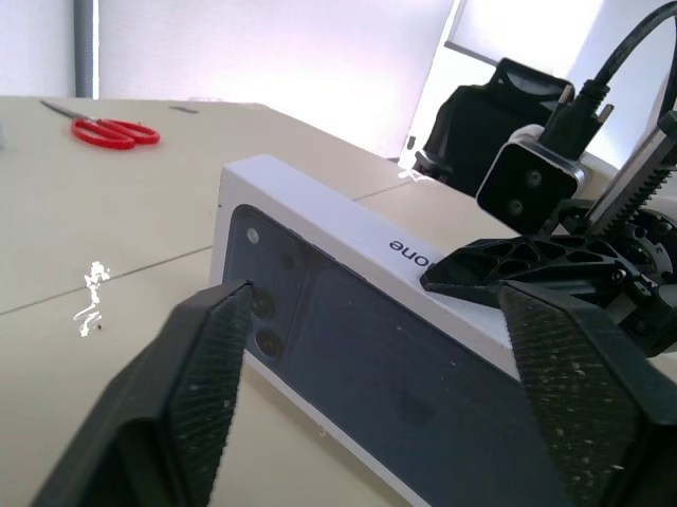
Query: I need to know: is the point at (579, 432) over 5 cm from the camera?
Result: yes
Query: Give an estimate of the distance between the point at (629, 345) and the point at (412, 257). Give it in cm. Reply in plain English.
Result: Looks like 9.0 cm.
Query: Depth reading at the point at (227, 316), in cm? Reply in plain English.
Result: About 8.3 cm.
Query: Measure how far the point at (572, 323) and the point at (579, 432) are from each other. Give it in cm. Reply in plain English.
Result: Looks like 1.8 cm.
